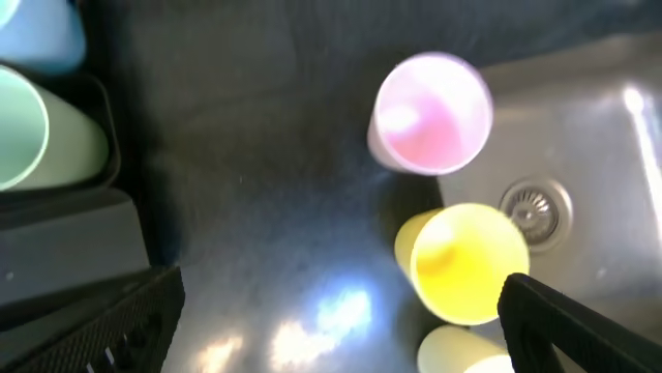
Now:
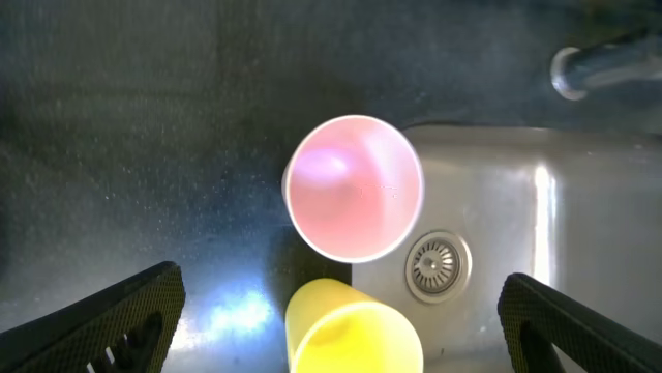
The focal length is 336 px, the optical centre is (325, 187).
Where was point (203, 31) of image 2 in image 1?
[280, 39]
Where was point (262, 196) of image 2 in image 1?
[354, 157]
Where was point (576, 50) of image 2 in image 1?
out of view
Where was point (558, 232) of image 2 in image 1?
out of view
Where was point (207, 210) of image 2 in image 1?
[314, 176]
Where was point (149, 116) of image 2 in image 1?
[257, 113]
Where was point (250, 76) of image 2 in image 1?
[323, 63]
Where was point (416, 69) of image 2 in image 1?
[463, 19]
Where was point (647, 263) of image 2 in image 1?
out of view
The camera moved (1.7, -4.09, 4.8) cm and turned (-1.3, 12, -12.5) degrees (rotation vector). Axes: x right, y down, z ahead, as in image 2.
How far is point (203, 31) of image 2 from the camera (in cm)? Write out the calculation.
In image 1: (280, 39)
Lens distortion: small
With the camera's turn undone = (280, 39) rotated by (1.3, -12, 12.5) degrees = (242, 9)
Parallax in x = 242 − 203 = 39 px
Pixels from centre = 242 − 325 = -83 px
Depth = (focal length × move right − pixels from centre × move ahead) / parallax = (336 × 1.7 − (-83) × 4.8) / 39 = (571.2 − (-398.4)) / 39 = 969.6 / 39 = 24.9 cm
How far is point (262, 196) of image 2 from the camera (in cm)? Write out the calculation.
In image 1: (354, 157)
Lens distortion: small
With the camera's turn undone = (354, 157) rotated by (1.3, -12, 12.5) degrees = (291, 149)
Parallax in y = 149 − 196 = -47 px
Pixels from centre = 149 − 187 = -38 px
Depth = (focal length × move down − pixels from centre × move ahead) / parallax = (336 × (-4.09) − (-38) × 4.8) / (-47) = (-1374.24 − (-182.4)) / (-47) = -1191.84 / (-47) = 25.4 cm
